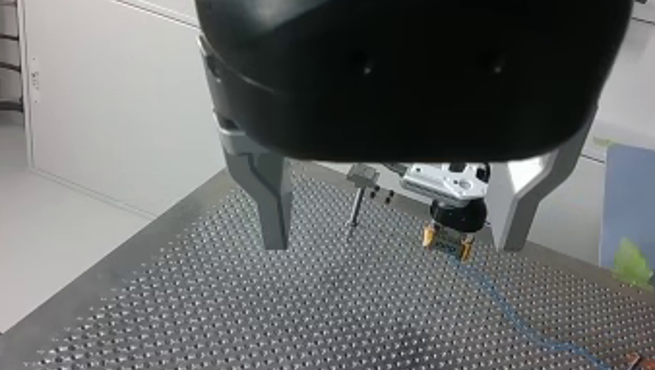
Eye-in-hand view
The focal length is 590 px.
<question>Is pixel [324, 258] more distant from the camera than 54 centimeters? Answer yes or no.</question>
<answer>yes</answer>
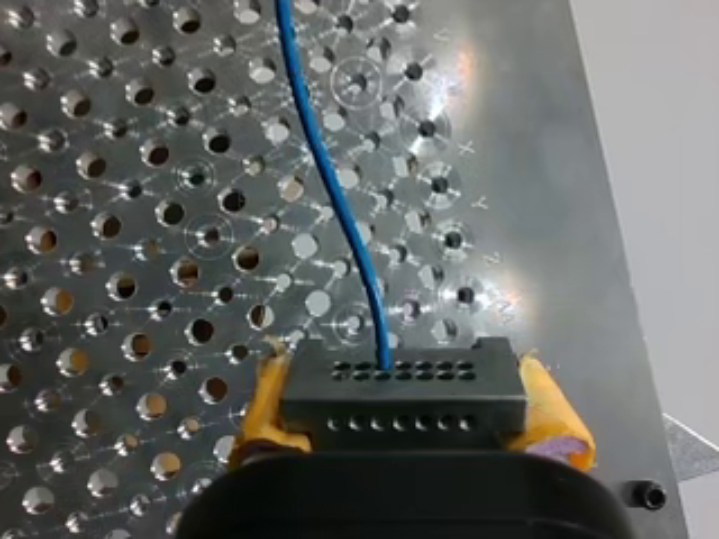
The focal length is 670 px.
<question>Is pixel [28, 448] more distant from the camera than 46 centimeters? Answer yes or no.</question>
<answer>no</answer>
